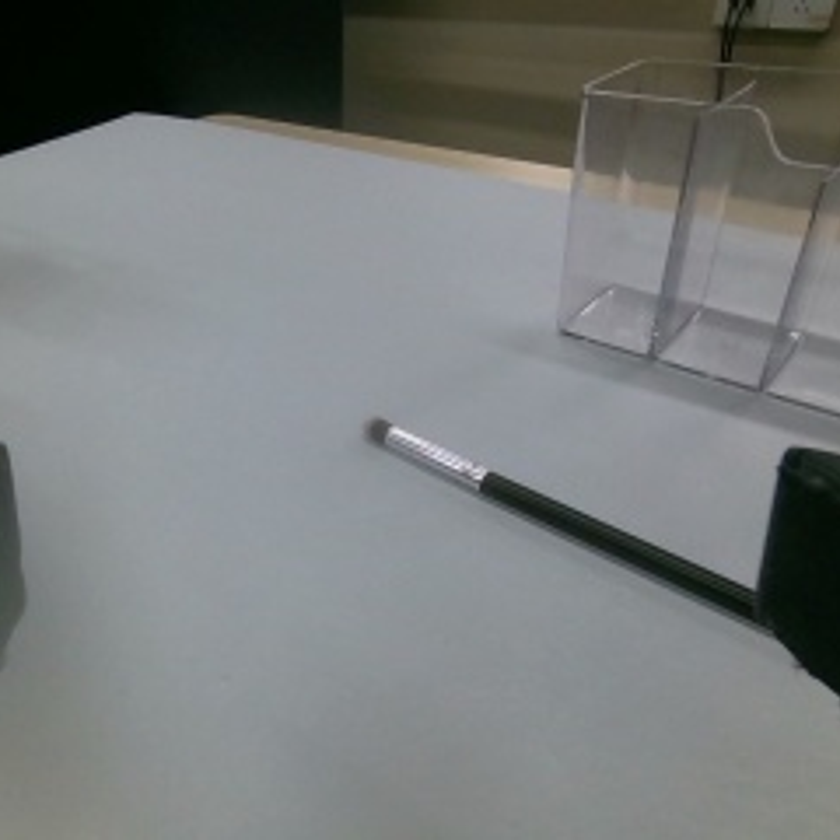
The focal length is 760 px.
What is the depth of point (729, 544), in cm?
22.4
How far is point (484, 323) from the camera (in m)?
0.34
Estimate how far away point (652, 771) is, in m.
0.17
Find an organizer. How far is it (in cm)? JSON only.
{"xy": [789, 190], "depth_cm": 24.2}
